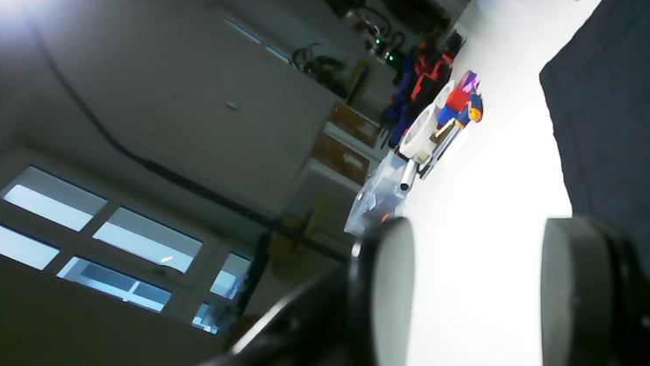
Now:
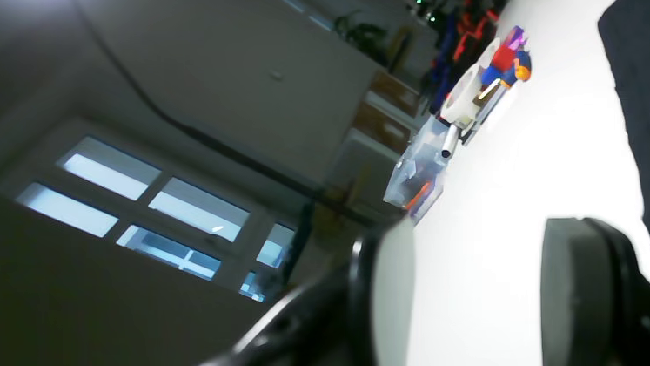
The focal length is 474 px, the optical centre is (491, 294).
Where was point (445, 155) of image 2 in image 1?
[404, 188]
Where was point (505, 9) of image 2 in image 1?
[459, 53]
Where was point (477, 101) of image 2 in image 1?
[433, 138]
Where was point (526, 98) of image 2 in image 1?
[478, 140]
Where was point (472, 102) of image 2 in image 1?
[428, 139]
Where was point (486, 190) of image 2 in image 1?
[444, 221]
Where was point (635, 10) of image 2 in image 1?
[571, 67]
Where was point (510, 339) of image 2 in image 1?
[466, 357]
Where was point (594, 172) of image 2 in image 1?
[537, 208]
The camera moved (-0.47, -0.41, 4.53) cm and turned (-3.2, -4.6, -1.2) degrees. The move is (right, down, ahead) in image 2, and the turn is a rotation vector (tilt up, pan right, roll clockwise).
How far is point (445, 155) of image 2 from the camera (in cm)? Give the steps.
Match in image 1: (404, 188)
Lens distortion: small
Corrected for the turn = (404, 188) rotated by (3.2, 4.6, 1.2) degrees = (444, 160)
Shift in y = 160 − 155 = 5 px, too small to triangulate
Depth by eye ≈ 91.8 cm
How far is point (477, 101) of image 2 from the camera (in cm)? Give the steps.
Match in image 1: (433, 138)
Lens distortion: small
Corrected for the turn = (433, 138) rotated by (3.2, 4.6, 1.2) degrees = (474, 108)
Shift in y = 108 − 101 = 7 px, too small to triangulate
Depth by eye ≈ 83.4 cm
